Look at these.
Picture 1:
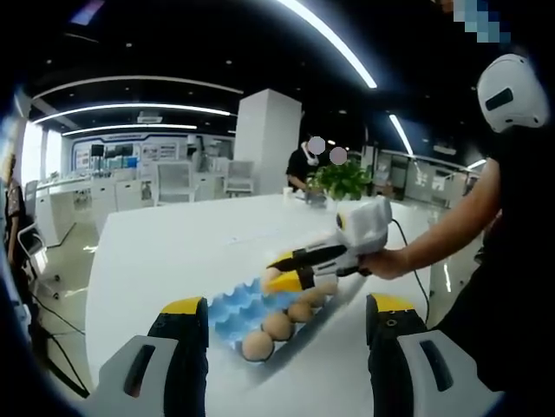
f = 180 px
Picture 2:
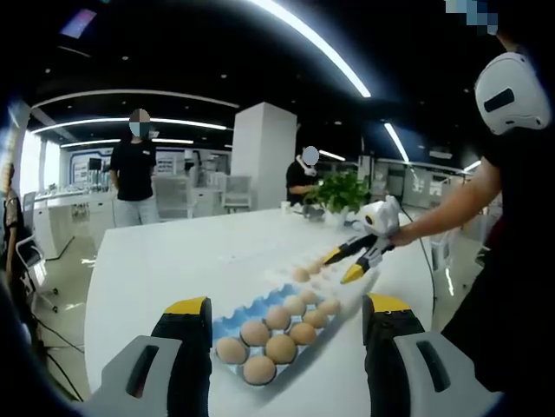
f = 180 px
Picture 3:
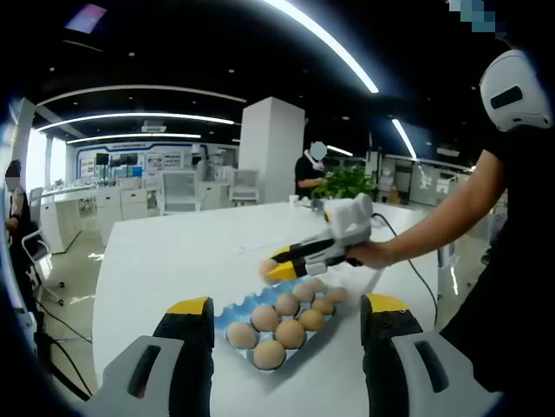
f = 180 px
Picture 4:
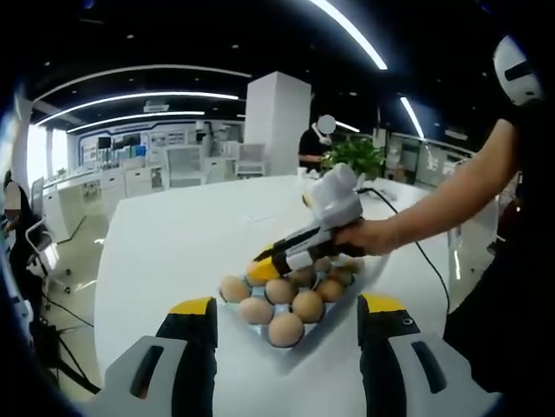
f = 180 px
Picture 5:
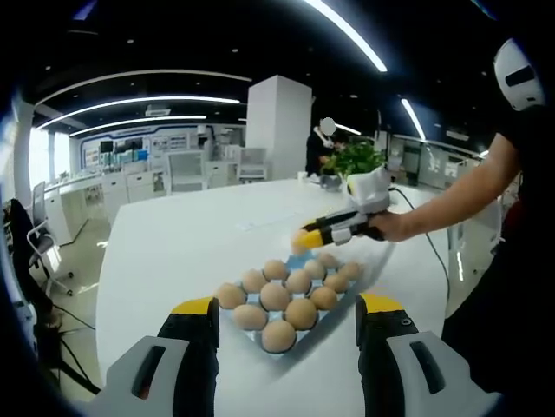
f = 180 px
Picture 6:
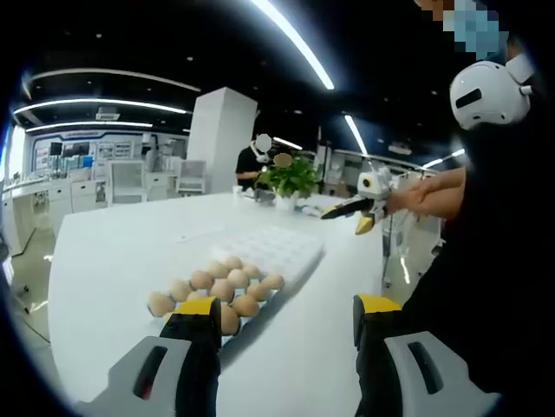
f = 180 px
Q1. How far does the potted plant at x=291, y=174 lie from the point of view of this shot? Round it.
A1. 103 cm.

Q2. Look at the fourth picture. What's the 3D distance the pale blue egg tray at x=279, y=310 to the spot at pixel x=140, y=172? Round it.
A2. 253 cm.

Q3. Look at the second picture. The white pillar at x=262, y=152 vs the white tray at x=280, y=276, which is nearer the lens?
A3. The white tray.

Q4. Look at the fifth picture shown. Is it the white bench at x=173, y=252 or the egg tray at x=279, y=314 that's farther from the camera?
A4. The white bench.

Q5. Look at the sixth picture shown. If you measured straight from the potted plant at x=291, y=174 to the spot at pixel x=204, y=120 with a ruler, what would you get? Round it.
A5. 333 cm.

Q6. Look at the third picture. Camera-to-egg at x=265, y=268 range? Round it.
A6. 31 cm.

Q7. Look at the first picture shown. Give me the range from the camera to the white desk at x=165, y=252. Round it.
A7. 44 cm.

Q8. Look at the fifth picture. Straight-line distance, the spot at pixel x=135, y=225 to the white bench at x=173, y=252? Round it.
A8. 29 cm.

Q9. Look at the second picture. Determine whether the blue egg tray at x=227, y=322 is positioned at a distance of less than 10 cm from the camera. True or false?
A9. False.

